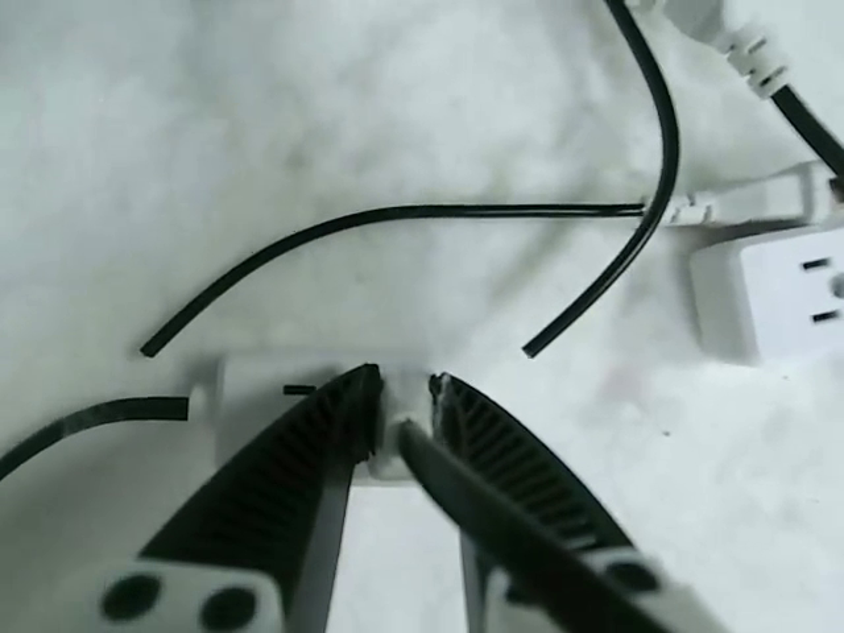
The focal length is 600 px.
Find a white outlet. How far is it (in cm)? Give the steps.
Position in the image: (769, 290)
Opposite edges: (765, 235), (779, 361)
Apparent size = √((779 - 765)² + (361 - 235)²) = 127 px
Real size ≈ 2.7 cm
Depth = focal length × real size / apparent size = 600 × 2.7 / 127 = 12.8 cm
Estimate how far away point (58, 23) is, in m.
0.132
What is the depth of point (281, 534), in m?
0.086
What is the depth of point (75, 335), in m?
0.135
